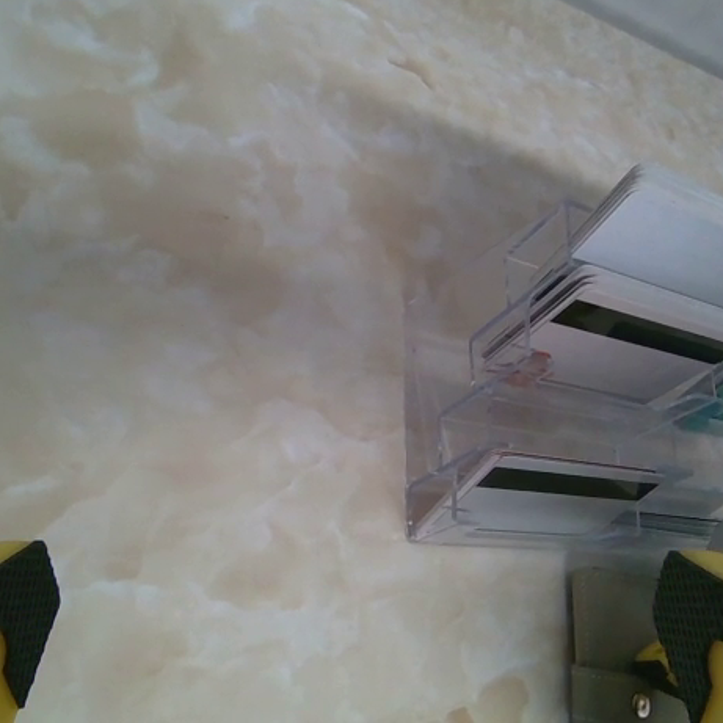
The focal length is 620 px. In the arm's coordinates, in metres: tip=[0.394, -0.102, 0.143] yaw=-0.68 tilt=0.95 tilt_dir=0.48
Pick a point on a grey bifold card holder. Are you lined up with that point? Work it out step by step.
Grey bifold card holder: pixel (609, 601)
Where the gripper would land if lowered vertically: (157, 588)
Gap right in the image ≈ 0.189 m
Gap up in the image ≈ -0.004 m
Image right, in the arm's axes = (cos(yaw), sin(yaw)) = (cos(-0.68), sin(-0.68)) = (0.778, -0.629)
Image up, in the arm's axes = (-sin(yaw), cos(yaw)) = (0.629, 0.778)
Move = gap right * image right + gap up * image up = 0.189 * (0.778, -0.629) + (-0.004) * (0.629, 0.778) = (0.145, -0.122) m
New position = tip + move = (0.394, -0.102) + (0.145, -0.122) = (0.539, -0.224) m
Length of the move = sqrt(0.145^2 + (-0.122)^2) = 0.189 m
Lined up (within 0.02 m)? 0.189 >= 0.02, so no
